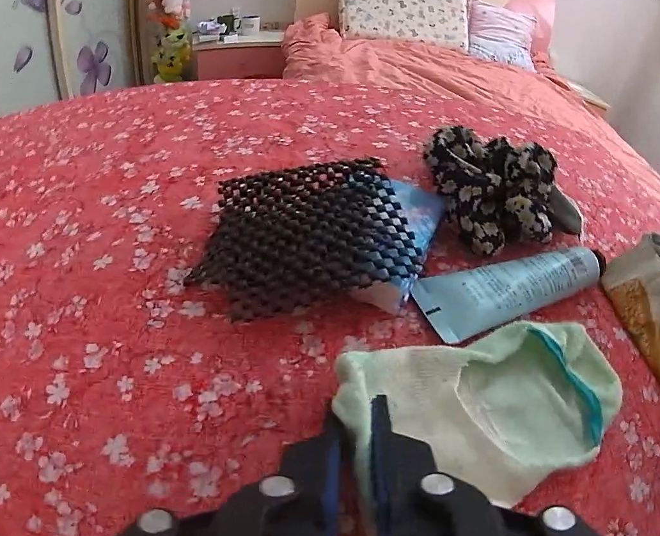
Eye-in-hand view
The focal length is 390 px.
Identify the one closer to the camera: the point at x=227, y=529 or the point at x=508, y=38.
point at x=227, y=529
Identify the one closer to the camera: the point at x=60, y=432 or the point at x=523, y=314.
point at x=60, y=432
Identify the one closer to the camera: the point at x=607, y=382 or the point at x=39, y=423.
point at x=39, y=423
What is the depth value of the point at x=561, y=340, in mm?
145
